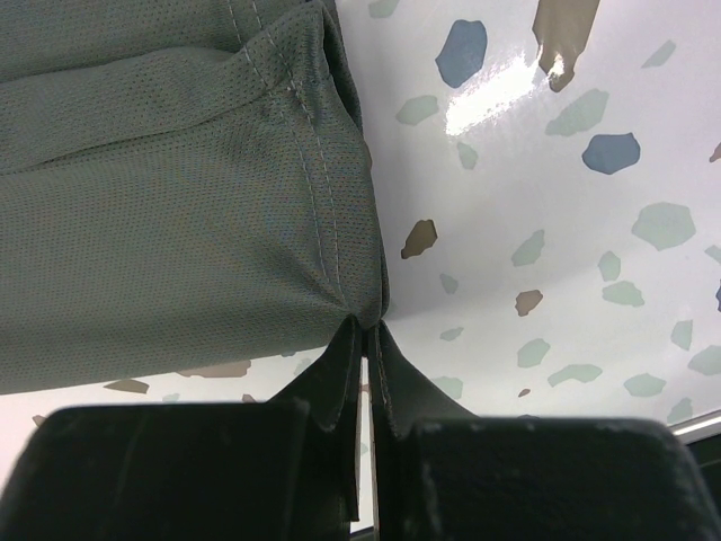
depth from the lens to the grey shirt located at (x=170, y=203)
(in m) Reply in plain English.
The grey shirt located at (x=170, y=203) sits about 0.134 meters away.
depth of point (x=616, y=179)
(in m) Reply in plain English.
Point (x=616, y=179) sits about 0.129 meters away.
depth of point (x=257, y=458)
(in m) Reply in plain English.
Point (x=257, y=458) sits about 0.031 meters away.
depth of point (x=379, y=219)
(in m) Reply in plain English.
Point (x=379, y=219) sits about 0.137 meters away.
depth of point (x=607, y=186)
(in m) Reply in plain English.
Point (x=607, y=186) sits about 0.130 meters away.
